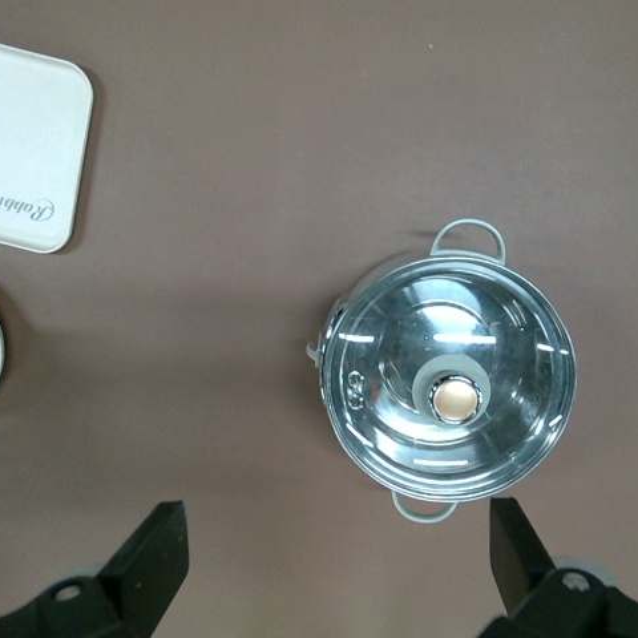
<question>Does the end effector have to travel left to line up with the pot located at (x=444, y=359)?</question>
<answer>no</answer>
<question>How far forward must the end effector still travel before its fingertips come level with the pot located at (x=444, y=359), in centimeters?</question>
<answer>29.3 cm</answer>
